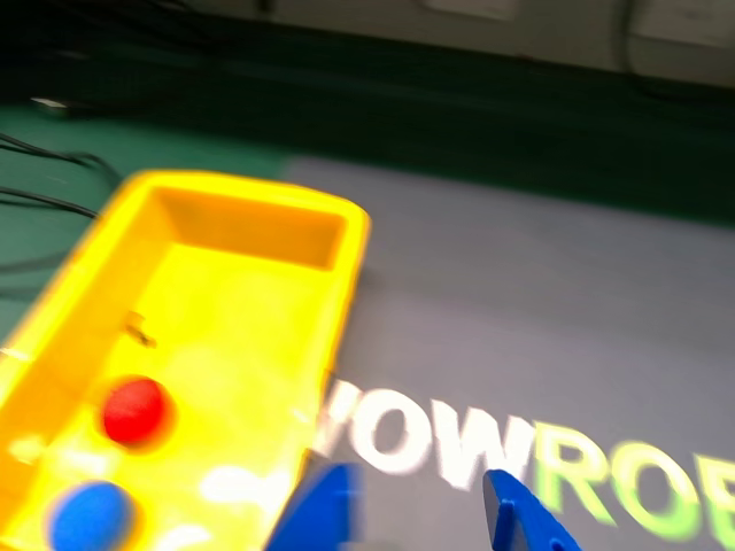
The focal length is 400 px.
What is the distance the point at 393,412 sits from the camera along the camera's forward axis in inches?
9.03

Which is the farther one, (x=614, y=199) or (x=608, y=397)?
(x=614, y=199)

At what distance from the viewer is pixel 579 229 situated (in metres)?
0.316

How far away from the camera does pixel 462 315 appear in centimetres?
26.8

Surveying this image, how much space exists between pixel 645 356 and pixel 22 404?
0.346m

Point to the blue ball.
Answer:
(90,517)

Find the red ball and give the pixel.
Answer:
(134, 410)

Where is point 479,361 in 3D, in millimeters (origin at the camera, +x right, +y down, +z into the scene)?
(71, 50, 249)

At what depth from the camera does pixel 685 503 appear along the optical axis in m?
0.201

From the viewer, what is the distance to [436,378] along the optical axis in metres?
0.242

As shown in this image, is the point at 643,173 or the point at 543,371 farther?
the point at 643,173

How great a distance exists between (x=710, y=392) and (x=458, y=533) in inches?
6.96

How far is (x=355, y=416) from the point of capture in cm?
22.8

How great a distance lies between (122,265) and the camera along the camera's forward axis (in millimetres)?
236

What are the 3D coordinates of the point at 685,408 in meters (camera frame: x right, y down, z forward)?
(0.187, 0.074, 0.232)

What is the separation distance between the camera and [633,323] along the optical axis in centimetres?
26.6

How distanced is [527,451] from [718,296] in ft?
0.628

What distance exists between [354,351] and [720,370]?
229mm
